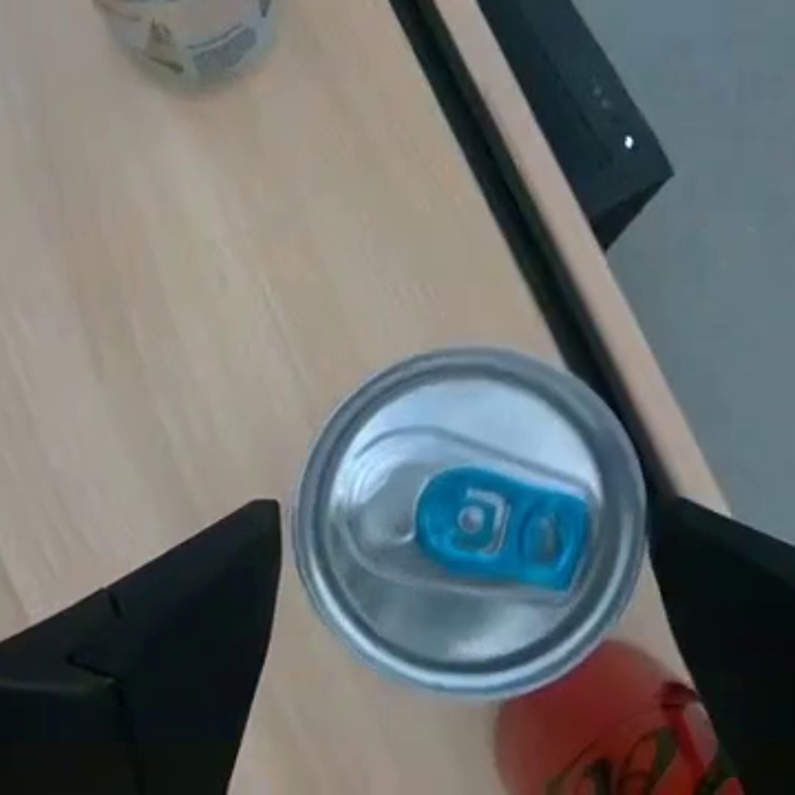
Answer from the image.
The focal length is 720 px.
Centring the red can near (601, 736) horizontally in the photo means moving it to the left.
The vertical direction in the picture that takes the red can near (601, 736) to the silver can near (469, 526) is up.
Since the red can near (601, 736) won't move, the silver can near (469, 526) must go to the right in the image to meet it.
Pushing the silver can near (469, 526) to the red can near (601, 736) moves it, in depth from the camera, farther
